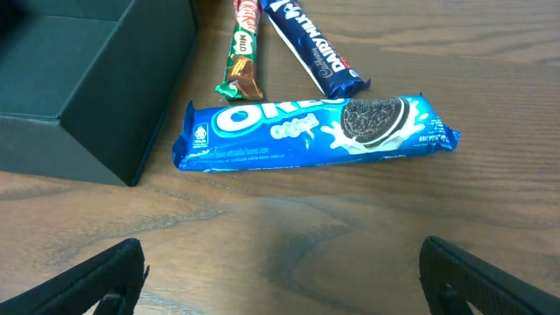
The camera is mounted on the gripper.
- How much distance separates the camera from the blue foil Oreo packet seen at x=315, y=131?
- 18.4 centimetres.
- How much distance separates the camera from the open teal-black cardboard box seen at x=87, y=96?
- 15.1 centimetres.
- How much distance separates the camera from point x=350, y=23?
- 29.5 centimetres.
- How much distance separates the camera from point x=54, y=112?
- 23.3 centimetres.
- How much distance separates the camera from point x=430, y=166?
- 21.1 centimetres.
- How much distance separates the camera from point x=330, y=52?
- 23.9 centimetres.
